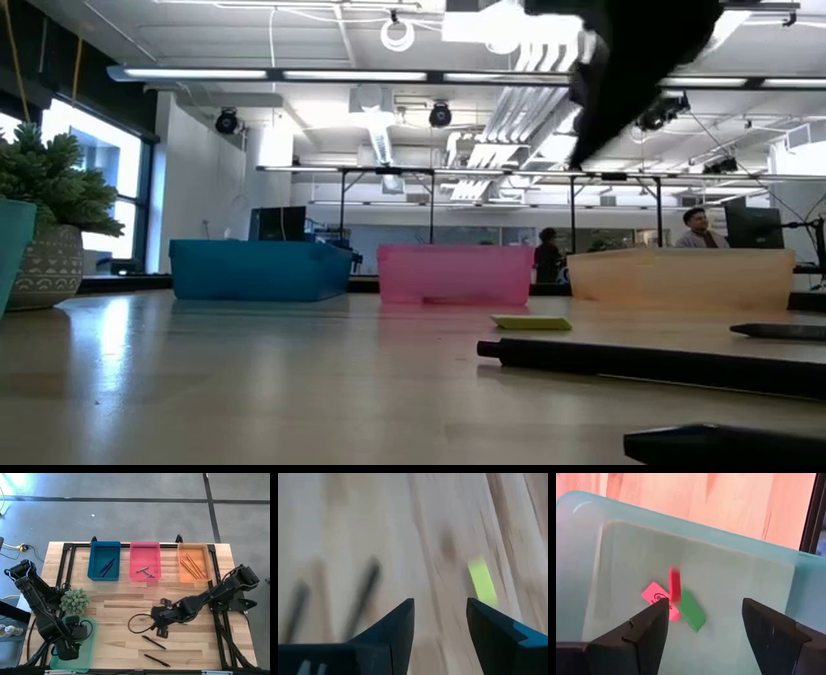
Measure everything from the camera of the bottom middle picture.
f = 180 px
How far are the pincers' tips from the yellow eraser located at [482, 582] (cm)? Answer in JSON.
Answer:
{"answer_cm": 10.8}
